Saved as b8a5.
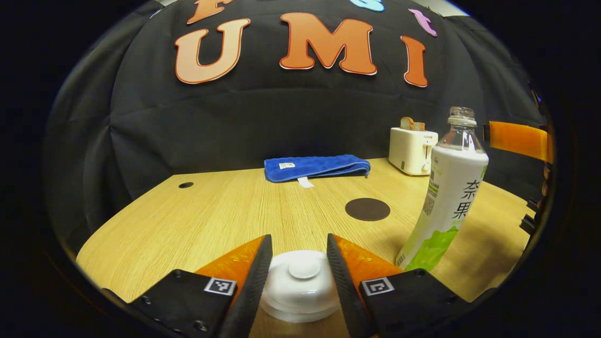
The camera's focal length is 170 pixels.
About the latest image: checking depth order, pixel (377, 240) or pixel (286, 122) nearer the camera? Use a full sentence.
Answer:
Of pixel (377, 240) and pixel (286, 122), nearest the camera position is pixel (377, 240).
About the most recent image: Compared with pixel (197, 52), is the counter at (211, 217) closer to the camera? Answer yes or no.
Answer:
Yes.
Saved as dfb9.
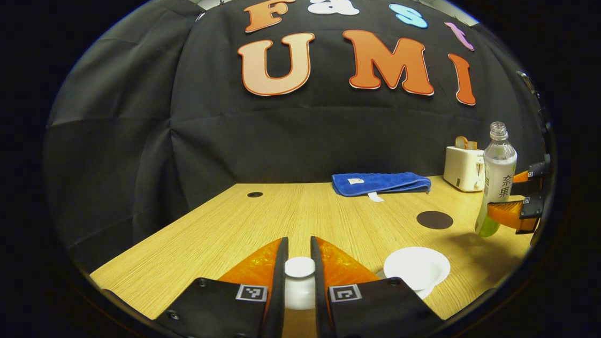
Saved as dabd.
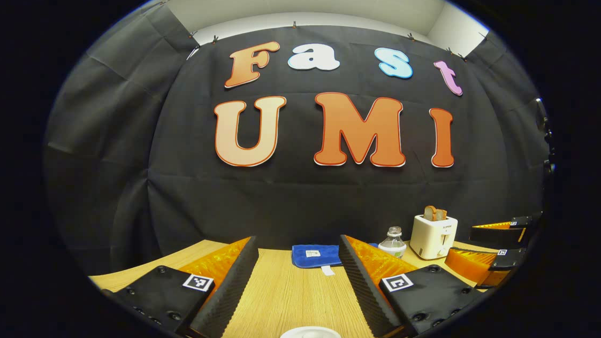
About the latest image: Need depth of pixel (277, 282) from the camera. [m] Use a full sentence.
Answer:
The depth of pixel (277, 282) is 0.396m.
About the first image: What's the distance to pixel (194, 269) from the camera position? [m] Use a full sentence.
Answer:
Pixel (194, 269) sits 0.172m from the camera.
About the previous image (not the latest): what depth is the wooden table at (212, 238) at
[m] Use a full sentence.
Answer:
The wooden table at (212, 238) has a depth from the camera of 0.299m.
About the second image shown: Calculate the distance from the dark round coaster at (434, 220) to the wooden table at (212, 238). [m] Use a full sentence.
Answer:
As the crow flies, the dark round coaster at (434, 220) to the wooden table at (212, 238) is 0.511m.
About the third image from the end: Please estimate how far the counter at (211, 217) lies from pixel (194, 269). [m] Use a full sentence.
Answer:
The segment joining the counter at (211, 217) and pixel (194, 269) has a length of 0.172m.
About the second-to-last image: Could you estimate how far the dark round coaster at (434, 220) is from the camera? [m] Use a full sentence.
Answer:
The depth at the dark round coaster at (434, 220) is 0.302m.
